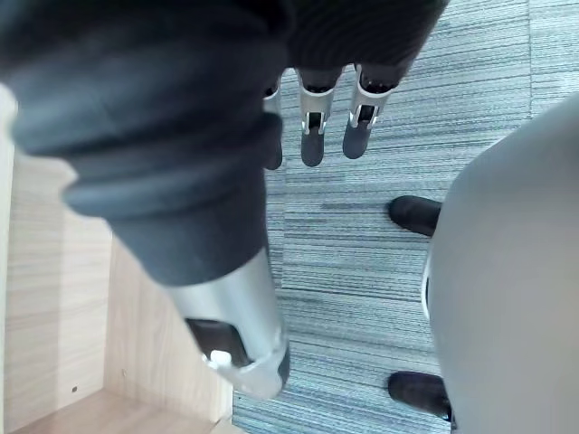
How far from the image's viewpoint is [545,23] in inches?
18.69

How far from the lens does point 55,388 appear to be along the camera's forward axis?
0.60 metres

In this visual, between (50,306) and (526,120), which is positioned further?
(50,306)

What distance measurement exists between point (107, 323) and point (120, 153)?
0.84m

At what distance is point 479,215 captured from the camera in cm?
17.1

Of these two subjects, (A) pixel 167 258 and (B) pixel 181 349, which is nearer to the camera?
(A) pixel 167 258

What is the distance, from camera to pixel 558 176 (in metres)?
0.13

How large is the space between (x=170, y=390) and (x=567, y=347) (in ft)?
2.35

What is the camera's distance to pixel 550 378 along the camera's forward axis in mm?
130

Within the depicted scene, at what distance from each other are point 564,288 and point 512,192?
0.183ft

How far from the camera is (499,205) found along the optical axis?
15.9 cm

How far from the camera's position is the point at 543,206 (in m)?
0.14

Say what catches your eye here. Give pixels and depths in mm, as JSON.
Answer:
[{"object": "carpet", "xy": [470, 108], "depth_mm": 515}]

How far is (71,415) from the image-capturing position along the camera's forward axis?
58.5 centimetres

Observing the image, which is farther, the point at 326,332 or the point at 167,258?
the point at 326,332

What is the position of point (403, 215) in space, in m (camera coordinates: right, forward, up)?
(0.237, 0.534, 0.023)

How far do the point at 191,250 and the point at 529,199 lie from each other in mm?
175

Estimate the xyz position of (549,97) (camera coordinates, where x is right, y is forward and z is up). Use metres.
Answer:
(0.471, 0.470, 0.228)
